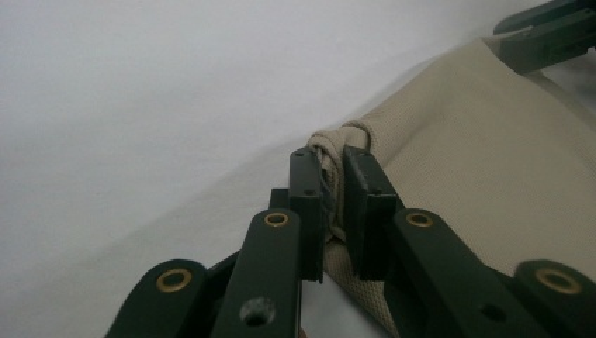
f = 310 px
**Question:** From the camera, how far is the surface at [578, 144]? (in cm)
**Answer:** 16.1 centimeters.

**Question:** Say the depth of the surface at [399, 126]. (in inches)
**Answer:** 4.6 inches.

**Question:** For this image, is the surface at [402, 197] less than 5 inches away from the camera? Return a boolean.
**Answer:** True

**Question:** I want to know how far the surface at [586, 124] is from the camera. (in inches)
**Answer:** 6.7 inches.

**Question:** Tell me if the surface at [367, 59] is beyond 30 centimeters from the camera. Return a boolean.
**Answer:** False

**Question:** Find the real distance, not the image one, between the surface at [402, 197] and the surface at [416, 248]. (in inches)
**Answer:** 1.8 inches.

